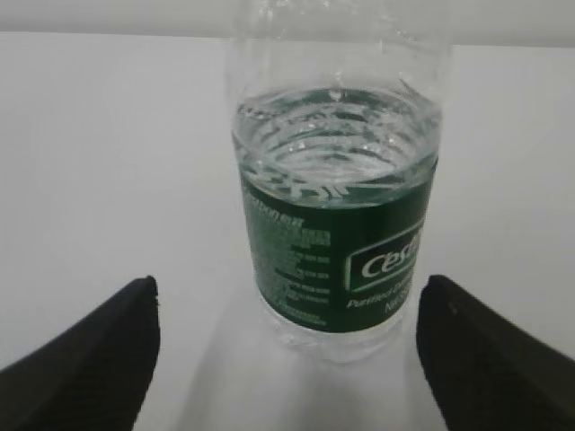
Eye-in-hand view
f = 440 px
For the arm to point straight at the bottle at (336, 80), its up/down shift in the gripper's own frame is 0.6 inches up.
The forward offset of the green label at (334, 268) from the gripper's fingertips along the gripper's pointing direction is 0.5 inches.
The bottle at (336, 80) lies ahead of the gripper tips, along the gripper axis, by 10.2 inches.
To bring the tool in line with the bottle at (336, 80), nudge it right.
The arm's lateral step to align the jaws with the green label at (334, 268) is 0.6 inches right.
